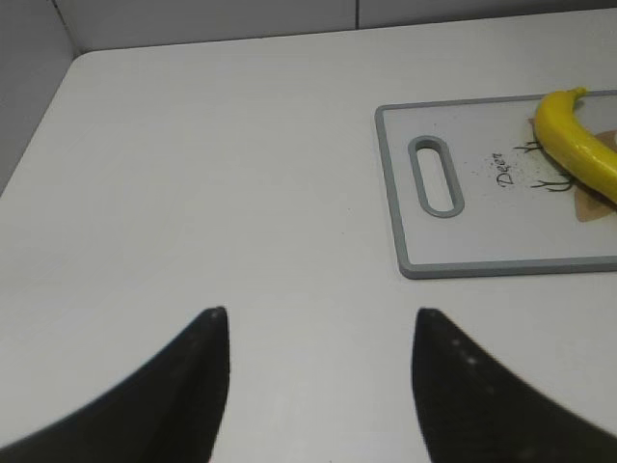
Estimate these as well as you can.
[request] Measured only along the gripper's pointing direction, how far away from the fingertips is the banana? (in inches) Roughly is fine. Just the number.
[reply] 13
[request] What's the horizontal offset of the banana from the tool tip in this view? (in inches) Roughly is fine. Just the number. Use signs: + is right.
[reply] +9
